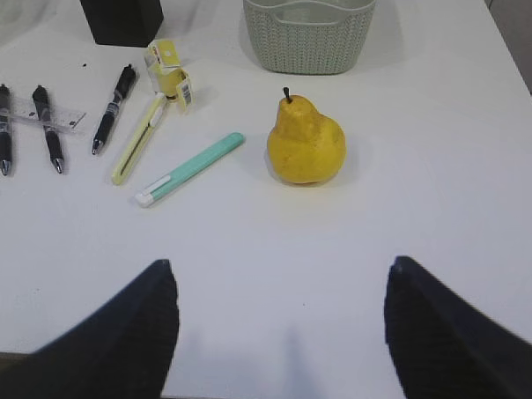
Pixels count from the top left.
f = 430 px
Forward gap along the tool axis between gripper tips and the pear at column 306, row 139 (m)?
Around 0.258 m.

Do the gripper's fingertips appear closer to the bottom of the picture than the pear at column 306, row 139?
Yes.

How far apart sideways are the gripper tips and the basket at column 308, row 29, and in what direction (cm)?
Right: 3.9 cm.

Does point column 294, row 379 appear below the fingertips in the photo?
Yes.

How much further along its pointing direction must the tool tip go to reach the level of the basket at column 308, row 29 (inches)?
Around 15.6 in.

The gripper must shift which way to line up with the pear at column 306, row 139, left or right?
Right.

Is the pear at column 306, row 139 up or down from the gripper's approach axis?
Down.

